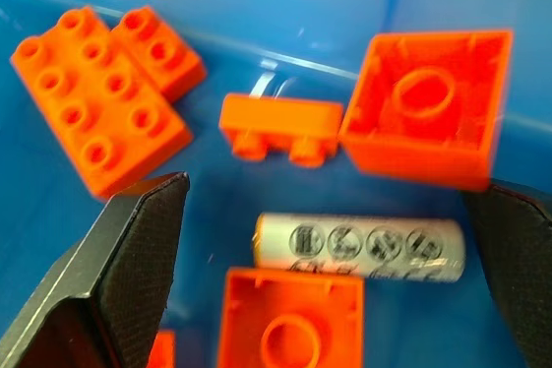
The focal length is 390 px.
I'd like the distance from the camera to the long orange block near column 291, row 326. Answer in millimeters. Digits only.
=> 90
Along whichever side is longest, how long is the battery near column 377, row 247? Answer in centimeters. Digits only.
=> 5.0
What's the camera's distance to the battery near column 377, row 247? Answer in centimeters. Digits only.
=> 9.2
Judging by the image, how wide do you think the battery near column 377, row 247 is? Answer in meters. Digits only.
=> 0.014
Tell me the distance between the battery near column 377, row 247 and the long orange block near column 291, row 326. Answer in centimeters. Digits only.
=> 2.7
